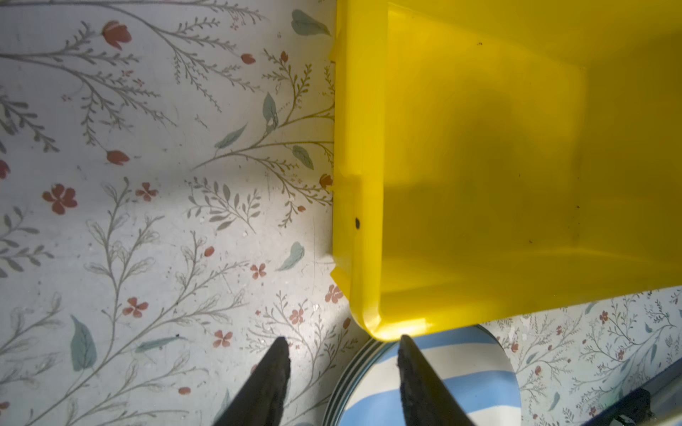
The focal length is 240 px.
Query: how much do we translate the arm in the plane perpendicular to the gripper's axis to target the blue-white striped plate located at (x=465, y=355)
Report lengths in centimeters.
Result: 11.7cm right / 12.2cm down
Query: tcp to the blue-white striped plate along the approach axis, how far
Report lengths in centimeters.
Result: approx. 8.0cm
